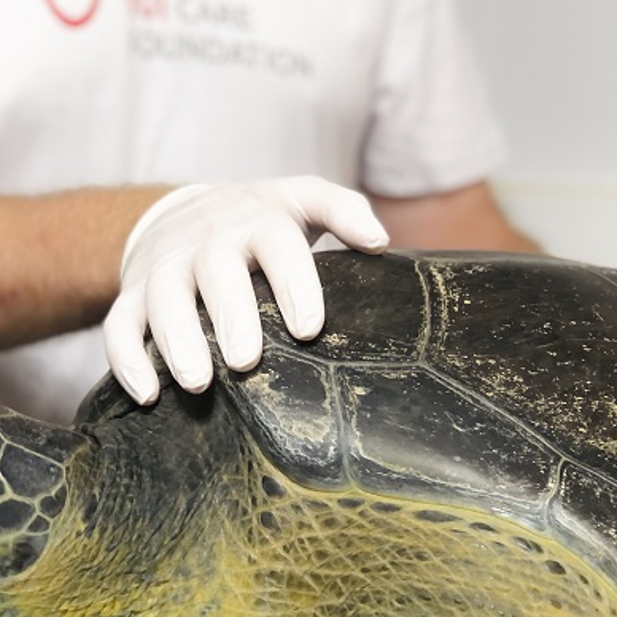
How wide should I open the fingers to get around the white latex glove near 221,272? Tell me briefly.
The white latex glove near 221,272 measures 10.0cm across.
Give me the range from the camera to the white latex glove near 221,272. Tell me briefly.
In this image, the depth of the white latex glove near 221,272 is roughly 84.8cm.
